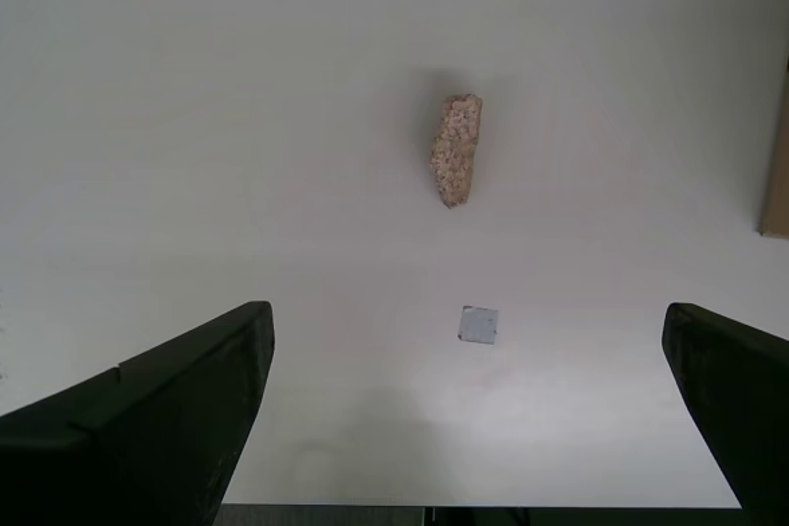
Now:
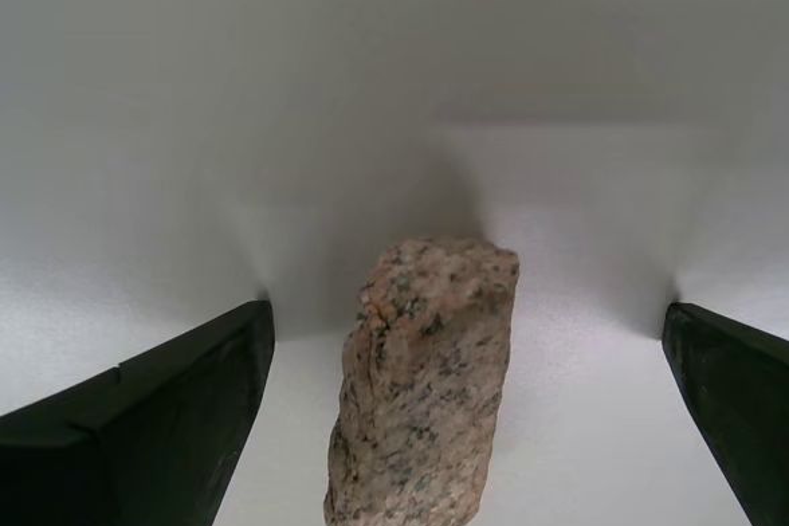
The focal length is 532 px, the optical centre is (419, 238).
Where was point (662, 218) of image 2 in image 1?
[525, 108]
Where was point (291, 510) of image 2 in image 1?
[393, 218]
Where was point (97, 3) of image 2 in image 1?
[368, 30]
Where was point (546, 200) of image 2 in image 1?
[491, 99]
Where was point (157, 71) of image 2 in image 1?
[381, 50]
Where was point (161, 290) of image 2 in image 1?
[365, 120]
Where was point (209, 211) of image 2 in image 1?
[387, 94]
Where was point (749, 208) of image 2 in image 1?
[551, 107]
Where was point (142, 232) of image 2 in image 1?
[364, 100]
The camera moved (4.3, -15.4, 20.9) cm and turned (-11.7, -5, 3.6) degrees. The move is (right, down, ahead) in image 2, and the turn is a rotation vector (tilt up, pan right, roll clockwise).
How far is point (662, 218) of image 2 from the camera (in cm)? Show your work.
Same point in image 1: (525, 108)
Lens distortion: small
Corrected for the turn = (525, 108) rotated by (11.7, 5, -3.6) degrees = (572, -28)
Disparity in y = -28 - 218 = -246 px
Pixels from centre = -28 - 238 = -266 px
Depth = (focal length * move down - pixels from centre * move ahead) / disparity = (532 * (-15.4) - (-266) * 20.9) / (-246) = (-8192.8 - (-5559.4)) / (-246) = -2633.4 / (-246) = 10.7 cm
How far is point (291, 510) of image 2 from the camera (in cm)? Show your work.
Same point in image 1: (393, 218)
Lens distortion: small
Corrected for the turn = (393, 218) rotated by (11.7, 5, -3.6) degrees = (435, 107)
Disparity in y = 107 - 510 = -403 px
Pixels from centre = 107 - 238 = -131 px
Depth = (focal length * move down - pixels from centre * move ahead) / disparity = (532 * (-15.4) - (-131) * 20.9) / (-403) = (-8192.8 - (-2737.9)) / (-403) = -5454.9 / (-403) = 13.5 cm
